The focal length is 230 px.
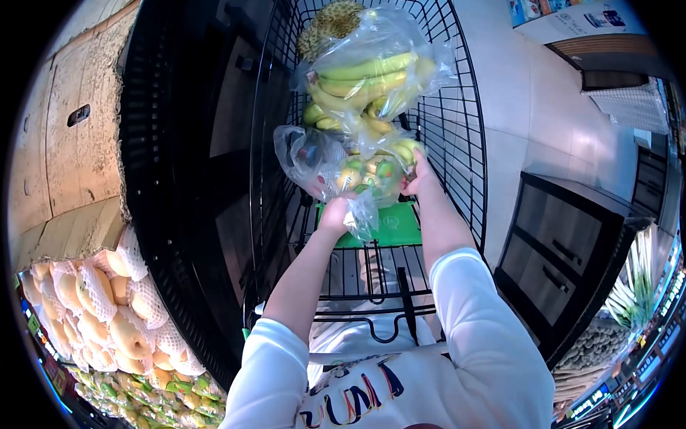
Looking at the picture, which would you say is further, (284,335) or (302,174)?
(302,174)

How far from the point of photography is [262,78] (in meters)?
0.565

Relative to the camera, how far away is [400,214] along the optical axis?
23.37 inches

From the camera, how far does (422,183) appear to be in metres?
0.518

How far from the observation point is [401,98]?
1.693ft

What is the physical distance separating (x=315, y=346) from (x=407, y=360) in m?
0.390

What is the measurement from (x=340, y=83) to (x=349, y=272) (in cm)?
67.8

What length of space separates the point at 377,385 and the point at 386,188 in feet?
1.502

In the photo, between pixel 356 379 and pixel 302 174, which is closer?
pixel 356 379

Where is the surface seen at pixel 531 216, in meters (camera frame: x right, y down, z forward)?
(1.244, 0.009, 1.109)

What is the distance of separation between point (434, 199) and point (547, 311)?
123.3 centimetres

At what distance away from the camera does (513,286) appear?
3.966 ft

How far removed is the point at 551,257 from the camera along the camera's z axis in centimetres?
87.0

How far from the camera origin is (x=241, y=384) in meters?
0.200

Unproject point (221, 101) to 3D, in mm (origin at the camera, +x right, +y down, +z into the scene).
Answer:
(-274, -252, 403)

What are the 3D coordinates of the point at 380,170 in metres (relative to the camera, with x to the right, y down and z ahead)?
(0.100, -0.117, 0.588)

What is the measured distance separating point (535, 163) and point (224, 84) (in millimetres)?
1906

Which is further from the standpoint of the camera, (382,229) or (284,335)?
(382,229)

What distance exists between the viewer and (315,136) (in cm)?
59.7

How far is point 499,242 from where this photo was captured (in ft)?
4.502

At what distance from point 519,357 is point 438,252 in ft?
0.758
